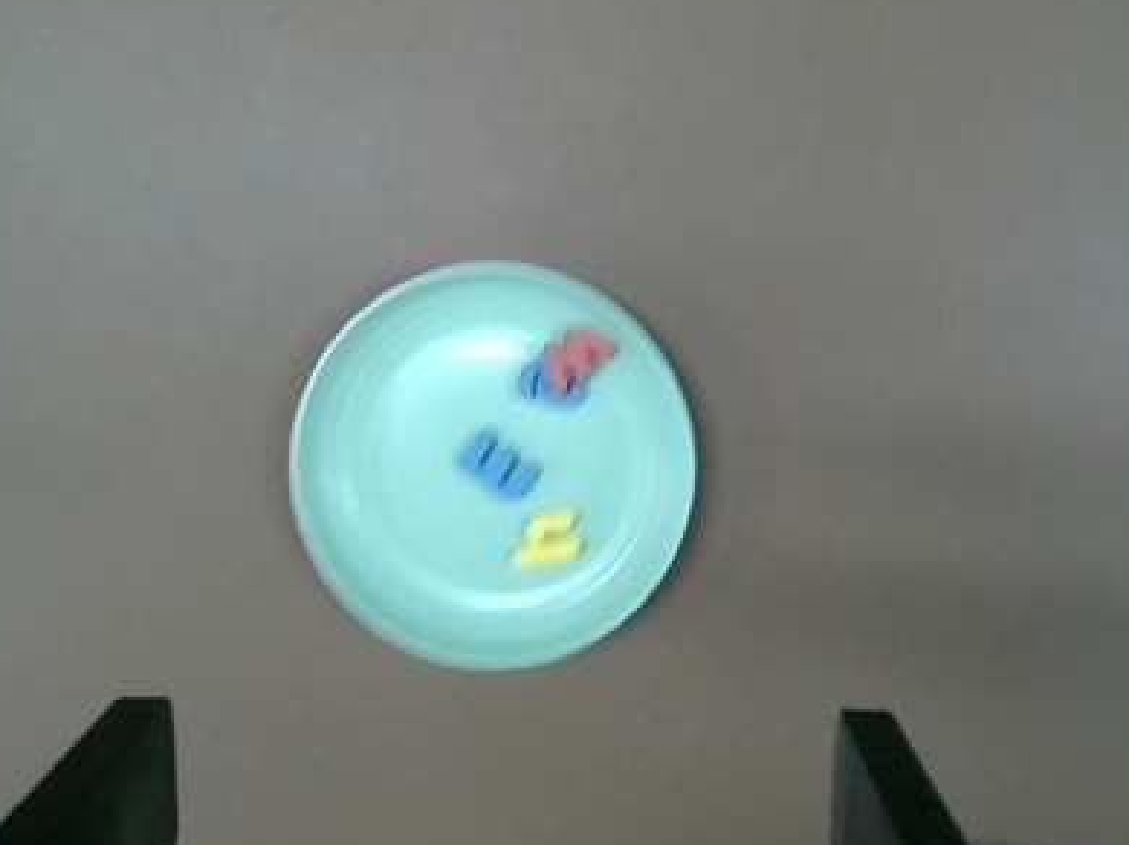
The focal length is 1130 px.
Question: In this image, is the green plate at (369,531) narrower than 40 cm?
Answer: yes

